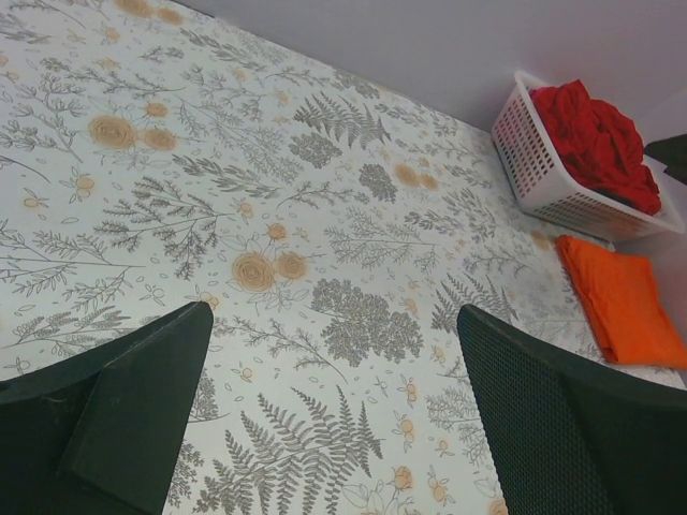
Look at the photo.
1. What's the fingertip-to-target distance if the target is the floral cloth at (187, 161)? I need it in centimetres. A rough figure will do. Just the number.
32
